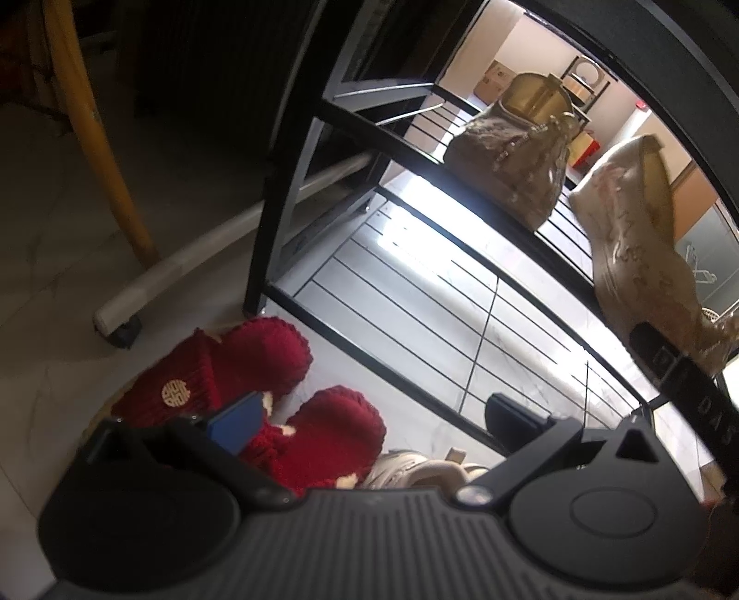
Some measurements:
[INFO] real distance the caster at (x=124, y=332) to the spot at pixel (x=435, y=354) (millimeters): 379
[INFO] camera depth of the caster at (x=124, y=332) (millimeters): 279
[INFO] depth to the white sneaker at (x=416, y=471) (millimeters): 257
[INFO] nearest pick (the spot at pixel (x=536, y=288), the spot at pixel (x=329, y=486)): spot at pixel (x=329, y=486)
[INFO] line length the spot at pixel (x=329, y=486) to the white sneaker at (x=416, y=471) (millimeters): 83
